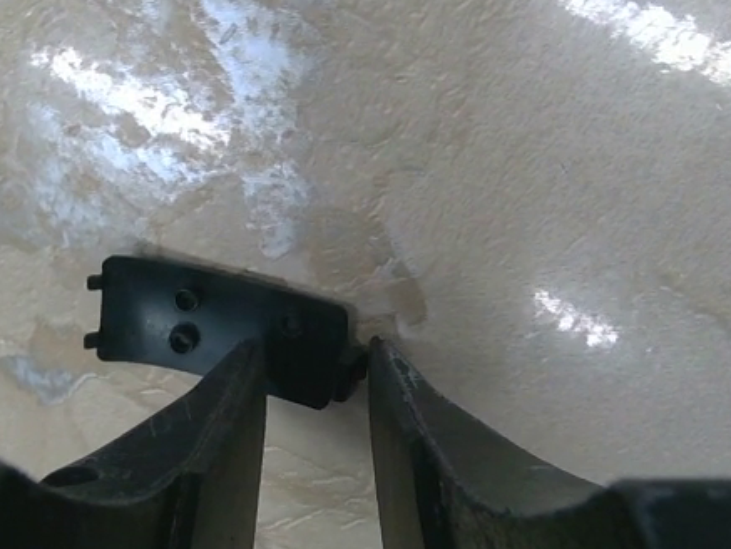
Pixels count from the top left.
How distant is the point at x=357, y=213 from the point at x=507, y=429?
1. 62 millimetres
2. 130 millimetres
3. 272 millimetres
1
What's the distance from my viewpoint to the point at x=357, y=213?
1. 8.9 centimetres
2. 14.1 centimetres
2
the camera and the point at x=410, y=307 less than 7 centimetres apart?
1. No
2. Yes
1
